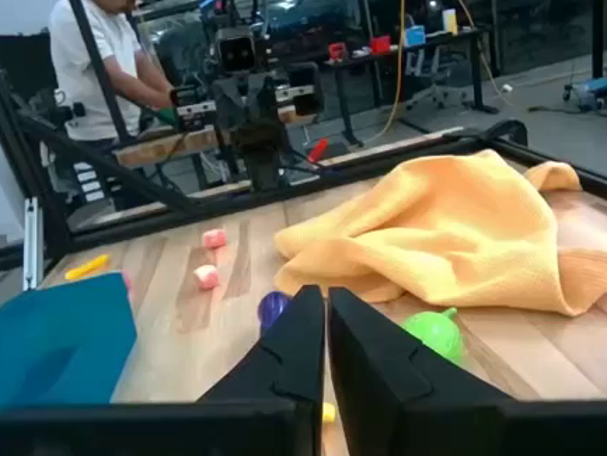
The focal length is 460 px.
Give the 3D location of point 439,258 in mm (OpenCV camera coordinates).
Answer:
(129, 29, 438)

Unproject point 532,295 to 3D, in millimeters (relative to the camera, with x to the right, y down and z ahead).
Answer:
(179, 53, 362)

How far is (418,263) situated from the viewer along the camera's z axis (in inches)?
16.43

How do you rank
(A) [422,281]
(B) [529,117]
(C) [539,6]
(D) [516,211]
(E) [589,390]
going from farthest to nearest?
(C) [539,6] → (B) [529,117] → (D) [516,211] → (A) [422,281] → (E) [589,390]

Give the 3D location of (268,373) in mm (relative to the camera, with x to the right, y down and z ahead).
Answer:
(-5, 21, 65)

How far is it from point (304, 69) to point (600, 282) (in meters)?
0.39

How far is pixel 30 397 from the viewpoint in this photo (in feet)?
1.32

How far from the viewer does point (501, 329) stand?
1.183 feet

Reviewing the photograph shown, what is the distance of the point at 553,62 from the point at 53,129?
5300 mm

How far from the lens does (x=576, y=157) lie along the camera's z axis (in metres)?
2.82

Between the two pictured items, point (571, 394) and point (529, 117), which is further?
point (529, 117)

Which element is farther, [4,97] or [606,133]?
[606,133]

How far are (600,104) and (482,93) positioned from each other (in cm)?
134.0

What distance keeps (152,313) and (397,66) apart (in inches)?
165.59

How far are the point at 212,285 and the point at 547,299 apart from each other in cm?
33.9

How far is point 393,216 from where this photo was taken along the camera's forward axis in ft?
1.67

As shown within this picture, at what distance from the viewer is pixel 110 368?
0.38 meters

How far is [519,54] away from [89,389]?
17.553 feet

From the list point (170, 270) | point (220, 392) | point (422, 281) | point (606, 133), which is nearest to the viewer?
point (220, 392)

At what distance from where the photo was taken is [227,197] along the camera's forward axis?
78.1cm

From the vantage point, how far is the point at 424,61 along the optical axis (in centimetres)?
462.0

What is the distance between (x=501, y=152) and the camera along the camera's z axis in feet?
2.35

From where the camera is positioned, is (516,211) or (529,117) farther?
(529,117)
